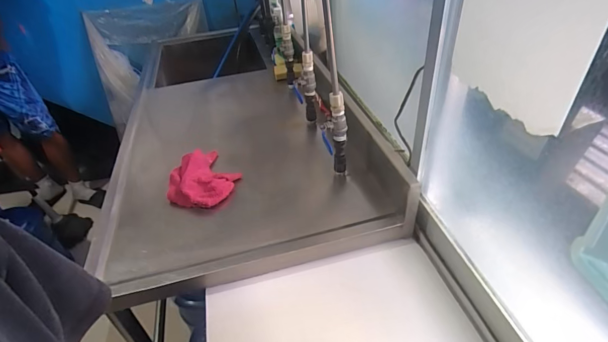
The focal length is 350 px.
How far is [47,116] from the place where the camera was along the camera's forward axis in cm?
170.3

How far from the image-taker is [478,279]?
0.557 meters

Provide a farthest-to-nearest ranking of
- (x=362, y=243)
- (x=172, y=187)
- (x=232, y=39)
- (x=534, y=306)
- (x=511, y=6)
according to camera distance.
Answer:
(x=232, y=39)
(x=172, y=187)
(x=362, y=243)
(x=534, y=306)
(x=511, y=6)

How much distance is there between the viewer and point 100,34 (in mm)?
1715

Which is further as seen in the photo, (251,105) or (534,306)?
(251,105)

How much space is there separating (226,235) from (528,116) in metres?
0.540

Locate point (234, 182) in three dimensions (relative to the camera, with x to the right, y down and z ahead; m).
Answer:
(-0.160, 0.027, 0.821)

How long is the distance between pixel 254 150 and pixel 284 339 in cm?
53.6

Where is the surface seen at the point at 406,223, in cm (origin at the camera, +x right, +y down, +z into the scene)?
(19.6, 10.0, 68.1)

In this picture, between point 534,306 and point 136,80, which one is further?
point 136,80

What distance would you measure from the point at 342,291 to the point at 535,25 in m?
0.480

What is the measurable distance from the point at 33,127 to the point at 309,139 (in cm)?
147.7

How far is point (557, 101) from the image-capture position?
36.1 centimetres

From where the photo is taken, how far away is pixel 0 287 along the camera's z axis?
230 millimetres

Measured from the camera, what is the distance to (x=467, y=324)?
1.876 ft

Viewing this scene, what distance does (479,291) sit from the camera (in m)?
0.561

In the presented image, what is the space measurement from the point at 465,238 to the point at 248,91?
908mm

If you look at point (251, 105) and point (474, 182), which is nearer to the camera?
point (474, 182)

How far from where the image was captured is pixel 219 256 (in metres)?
0.659

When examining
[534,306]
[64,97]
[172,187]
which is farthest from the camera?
[64,97]

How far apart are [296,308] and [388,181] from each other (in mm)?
332

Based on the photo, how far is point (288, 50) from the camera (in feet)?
3.639

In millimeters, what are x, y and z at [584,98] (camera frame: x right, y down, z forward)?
(266, -68, 337)
